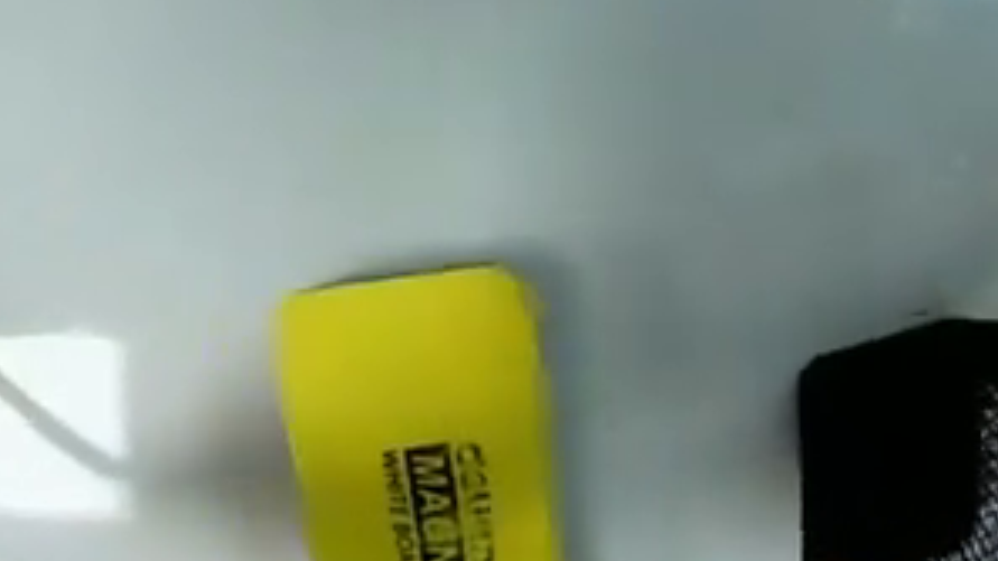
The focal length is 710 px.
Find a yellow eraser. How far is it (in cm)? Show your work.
Location: (408, 377)
Edge pixels: (309, 541), (552, 506)
Size in the image = √((552 - 309)² + (541 - 506)²) = 246 px
Real size ≈ 4.8 cm
Depth = focal length × real size / size in the image = 710 × 4.8 / 246 = 13.9 cm
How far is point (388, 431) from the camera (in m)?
0.131
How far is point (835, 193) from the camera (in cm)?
16.5
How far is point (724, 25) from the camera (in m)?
0.164
